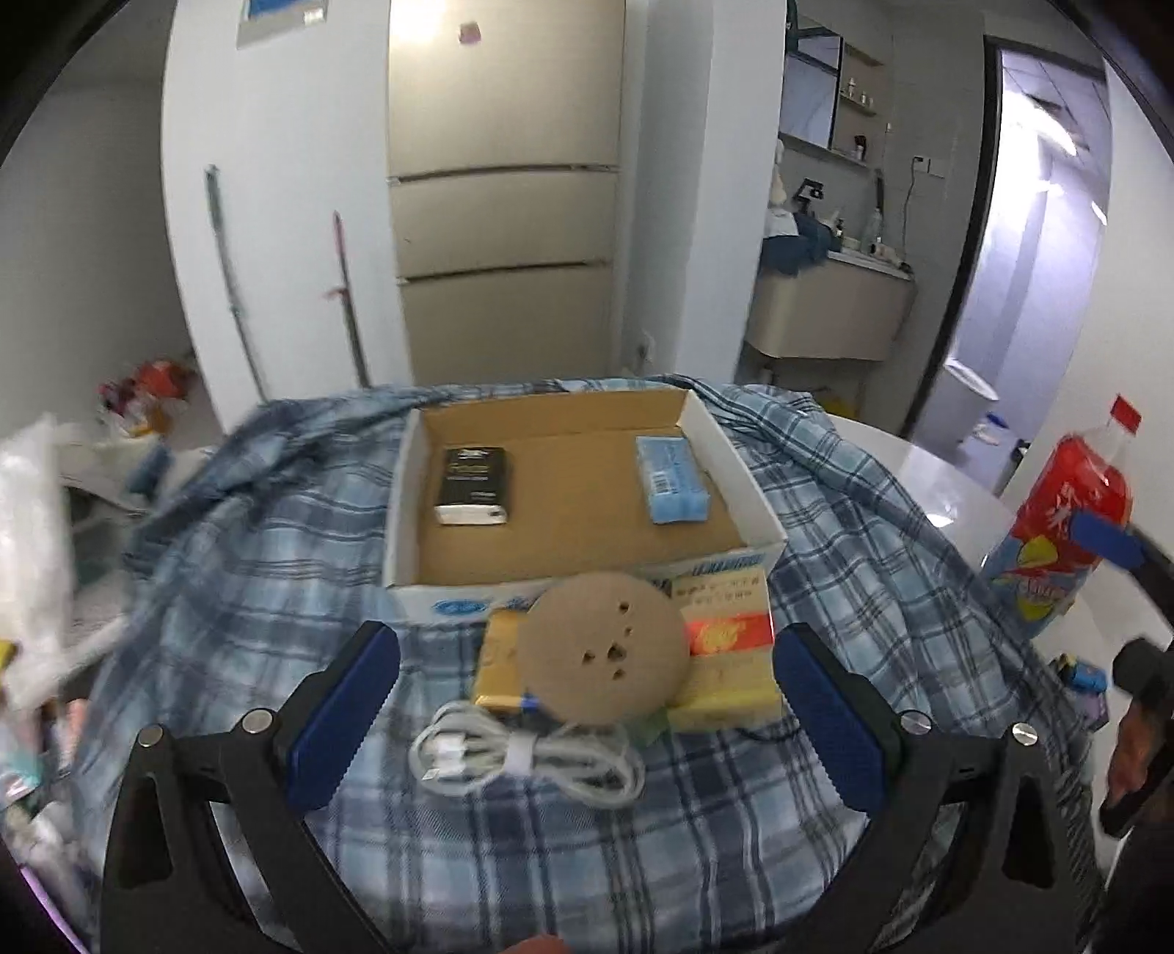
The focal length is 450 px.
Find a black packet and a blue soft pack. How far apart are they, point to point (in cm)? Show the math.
Black packet: at (474, 485), depth: about 31.8 cm
Blue soft pack: at (672, 478), depth: about 32.6 cm
Difference across the image: about 14.4 cm
Depth difference = 32.6 - 31.8 = 0.8 cm
Straight-line distance = sqrt(difference across the image^2 + depth difference^2) = sqrt(14.4^2 + 0.8^2) = 14.4 cm
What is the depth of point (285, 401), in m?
0.327
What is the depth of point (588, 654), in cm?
20.5
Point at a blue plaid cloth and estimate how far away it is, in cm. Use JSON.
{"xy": [243, 588], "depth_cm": 25.7}
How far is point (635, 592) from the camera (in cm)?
22.3
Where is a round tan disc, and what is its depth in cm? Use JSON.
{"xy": [606, 650], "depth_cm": 20.3}
